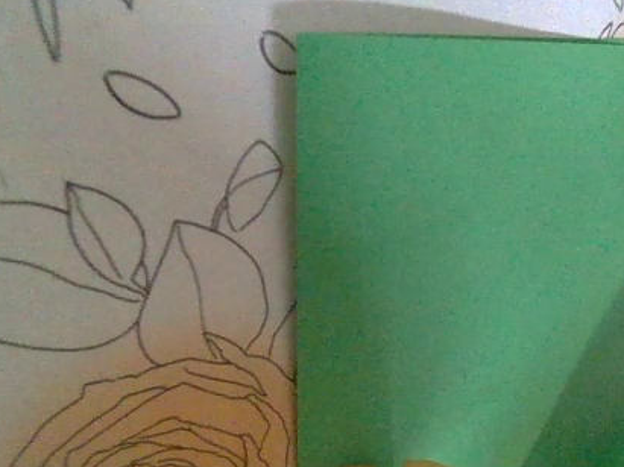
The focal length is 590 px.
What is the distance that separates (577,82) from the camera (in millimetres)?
91

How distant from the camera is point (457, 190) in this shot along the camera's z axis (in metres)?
0.083

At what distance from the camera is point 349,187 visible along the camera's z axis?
73 millimetres

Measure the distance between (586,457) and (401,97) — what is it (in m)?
0.103

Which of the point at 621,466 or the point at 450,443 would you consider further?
the point at 621,466

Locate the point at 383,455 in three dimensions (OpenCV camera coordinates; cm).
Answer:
(1.1, 3.5, 9.0)

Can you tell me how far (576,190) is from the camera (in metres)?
0.098

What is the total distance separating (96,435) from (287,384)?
24 mm

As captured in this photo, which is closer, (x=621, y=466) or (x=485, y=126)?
(x=485, y=126)

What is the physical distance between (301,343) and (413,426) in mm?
29

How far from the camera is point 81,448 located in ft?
0.212

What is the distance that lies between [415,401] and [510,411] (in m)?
0.027

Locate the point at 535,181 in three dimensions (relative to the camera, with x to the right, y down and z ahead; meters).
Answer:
(0.035, -0.008, 0.091)

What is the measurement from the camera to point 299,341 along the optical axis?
76mm

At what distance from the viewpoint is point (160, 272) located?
0.065 metres

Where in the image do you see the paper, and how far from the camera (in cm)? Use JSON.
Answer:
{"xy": [477, 244], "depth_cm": 8.8}

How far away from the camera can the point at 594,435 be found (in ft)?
0.418

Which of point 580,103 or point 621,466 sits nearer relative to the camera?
point 580,103
